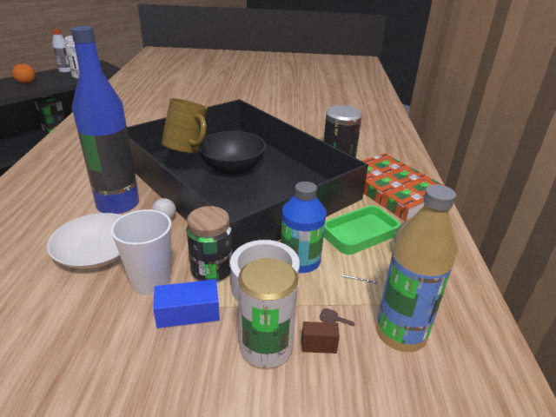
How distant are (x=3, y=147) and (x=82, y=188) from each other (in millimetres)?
965

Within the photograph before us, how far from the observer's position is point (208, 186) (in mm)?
854

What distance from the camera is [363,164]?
801mm

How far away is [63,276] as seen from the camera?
0.64 metres

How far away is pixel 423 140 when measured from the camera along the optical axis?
5.239 feet

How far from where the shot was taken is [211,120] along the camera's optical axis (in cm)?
101.8

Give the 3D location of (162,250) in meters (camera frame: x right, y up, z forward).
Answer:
(-0.152, -0.055, 0.579)

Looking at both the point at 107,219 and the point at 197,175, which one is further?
the point at 197,175

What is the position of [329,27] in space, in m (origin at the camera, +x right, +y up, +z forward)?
(0.190, 0.665, 1.621)

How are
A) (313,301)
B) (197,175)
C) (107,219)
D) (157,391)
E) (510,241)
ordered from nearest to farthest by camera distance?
(157,391)
(313,301)
(107,219)
(197,175)
(510,241)

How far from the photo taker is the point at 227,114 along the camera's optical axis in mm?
1039

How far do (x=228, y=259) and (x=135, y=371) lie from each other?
0.19 meters

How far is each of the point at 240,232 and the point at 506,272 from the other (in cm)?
63.8

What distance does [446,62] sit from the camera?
4.574 ft

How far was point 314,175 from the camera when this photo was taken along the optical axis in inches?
35.57

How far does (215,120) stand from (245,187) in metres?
0.25

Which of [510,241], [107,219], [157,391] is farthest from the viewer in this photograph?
[510,241]

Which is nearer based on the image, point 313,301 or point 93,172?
point 313,301

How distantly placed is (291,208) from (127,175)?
311mm

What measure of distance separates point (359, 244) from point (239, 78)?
2.907 ft

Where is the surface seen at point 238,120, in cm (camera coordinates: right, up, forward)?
(-9.6, 21.4, 106.9)

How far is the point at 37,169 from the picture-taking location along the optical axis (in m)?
0.89

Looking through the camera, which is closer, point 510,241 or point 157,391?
point 157,391
